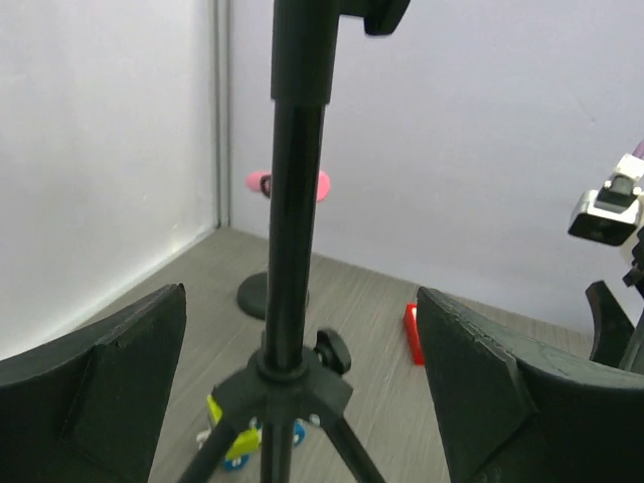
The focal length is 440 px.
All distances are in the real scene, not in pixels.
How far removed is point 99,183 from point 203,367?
0.293 metres

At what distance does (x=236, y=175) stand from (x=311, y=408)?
70.2 cm

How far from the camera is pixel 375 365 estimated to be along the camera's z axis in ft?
1.909

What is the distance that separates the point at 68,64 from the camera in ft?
1.660

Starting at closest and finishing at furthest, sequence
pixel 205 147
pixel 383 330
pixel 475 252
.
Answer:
pixel 383 330
pixel 475 252
pixel 205 147

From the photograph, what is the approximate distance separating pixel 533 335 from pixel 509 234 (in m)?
0.158

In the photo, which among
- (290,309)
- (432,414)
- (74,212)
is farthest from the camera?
(74,212)

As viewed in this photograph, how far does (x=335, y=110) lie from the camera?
0.728 metres

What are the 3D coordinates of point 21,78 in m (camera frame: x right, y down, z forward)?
(-0.327, -0.177, 0.459)

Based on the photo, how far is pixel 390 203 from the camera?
756mm

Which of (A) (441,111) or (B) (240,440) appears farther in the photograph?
(A) (441,111)

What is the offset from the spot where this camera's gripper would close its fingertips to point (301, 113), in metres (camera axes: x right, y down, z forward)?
(0.000, -0.065, 0.009)

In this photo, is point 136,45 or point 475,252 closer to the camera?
point 136,45

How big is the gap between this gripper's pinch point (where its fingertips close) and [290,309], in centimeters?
5.0

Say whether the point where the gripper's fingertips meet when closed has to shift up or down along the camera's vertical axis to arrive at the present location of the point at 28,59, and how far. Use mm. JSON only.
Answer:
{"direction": "up", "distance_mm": 217}

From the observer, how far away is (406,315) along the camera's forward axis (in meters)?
0.661

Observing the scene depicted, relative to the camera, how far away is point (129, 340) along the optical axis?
10.1cm

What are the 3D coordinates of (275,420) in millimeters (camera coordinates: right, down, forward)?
(-23, 88, 213)

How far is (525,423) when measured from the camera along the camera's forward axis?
7.7 cm

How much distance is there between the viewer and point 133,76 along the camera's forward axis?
60.3cm

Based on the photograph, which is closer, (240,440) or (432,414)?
(240,440)

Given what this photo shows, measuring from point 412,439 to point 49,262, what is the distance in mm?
498

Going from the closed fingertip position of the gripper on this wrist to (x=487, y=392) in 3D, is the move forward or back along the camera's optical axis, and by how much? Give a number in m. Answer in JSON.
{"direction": "back", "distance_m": 0.056}

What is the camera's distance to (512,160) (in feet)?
2.147

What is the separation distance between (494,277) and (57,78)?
27.22 inches

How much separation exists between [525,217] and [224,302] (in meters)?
0.482

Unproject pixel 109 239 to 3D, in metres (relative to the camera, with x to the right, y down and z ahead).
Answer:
(-0.318, -0.002, 0.637)
